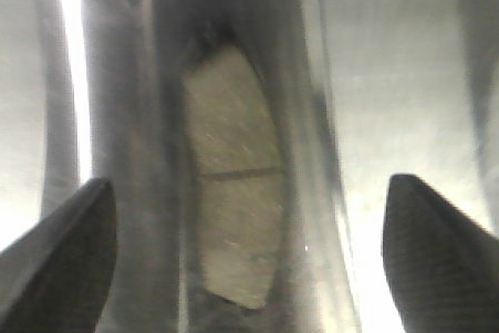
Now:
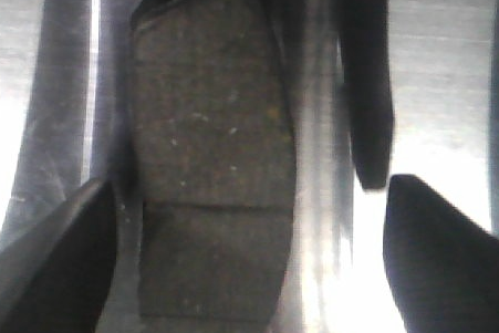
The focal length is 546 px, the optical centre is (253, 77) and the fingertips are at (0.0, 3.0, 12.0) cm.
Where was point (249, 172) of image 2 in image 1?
[254, 148]
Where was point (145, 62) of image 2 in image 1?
[192, 93]
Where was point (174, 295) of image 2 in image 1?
[218, 238]
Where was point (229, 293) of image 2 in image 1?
[252, 232]
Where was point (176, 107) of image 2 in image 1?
[210, 116]
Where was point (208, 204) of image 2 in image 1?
[232, 171]
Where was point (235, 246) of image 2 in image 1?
[251, 197]
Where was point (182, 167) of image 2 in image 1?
[215, 151]
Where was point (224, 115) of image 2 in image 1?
[236, 117]
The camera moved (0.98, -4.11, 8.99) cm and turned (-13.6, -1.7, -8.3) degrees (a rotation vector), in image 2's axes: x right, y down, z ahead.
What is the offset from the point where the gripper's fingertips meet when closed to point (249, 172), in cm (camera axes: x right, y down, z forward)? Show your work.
Match in image 1: (254, 148)
Lens distortion: small
Corrected for the turn = (254, 148) rotated by (13.6, 1.7, 8.3) degrees = (269, 19)
Shift in y = 19 - 172 = -153 px
Pixels from centre = 19 - 77 = -58 px
Depth = (focal length × move down - pixels from centre × move ahead) / shift = (546 × (-4.11) - (-58) × 8.99) / (-153) = (-2244.06 - (-521.42)) / (-153) = -1722.64 / (-153) = 11.3 cm
Right of the camera = (x - centre x) × depth / focal length = (249 - 253) × 11.3 / 546 = -0.1 cm
Down from the camera = (y - centre y) × depth / focal length = (172 - 77) × 11.3 / 546 = 2.0 cm
From the fingertips = (right, down, depth) - fingertips = (-0.1, 2.0, 11.3) - (0.0, 3.0, 12.0) = (-0.1, -1.0, -0.7) cm
Between the fingers? maybe
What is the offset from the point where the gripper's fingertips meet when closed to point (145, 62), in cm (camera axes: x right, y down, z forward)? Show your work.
Match in image 1: (192, 93)
Lens distortion: small
Corrected for the turn = (192, 93) rotated by (13.6, 1.7, 8.3) degrees = (215, -46)
Shift in y = -46 - 62 = -108 px
Pixels from centre = -46 - 77 = -123 px
Depth = (focal length × move down - pixels from centre × move ahead) / shift = (546 × (-4.11) - (-123) × 8.99) / (-108) = (-2244.06 - (-1105.77)) / (-108) = -1138.29 / (-108) = 10.5 cm
Right of the camera = (x - centre x) × depth / focal length = (145 - 253) × 10.5 / 546 = -2.1 cm
Down from the camera = (y - centre y) × depth / focal length = (62 - 77) × 10.5 / 546 = -0.3 cm
From the fingertips = (right, down, depth) - fingertips = (-2.1, -0.3, 10.5) - (0.0, 3.0, 12.0) = (-2.1, -3.3, -1.5) cm
Between the fingers? no
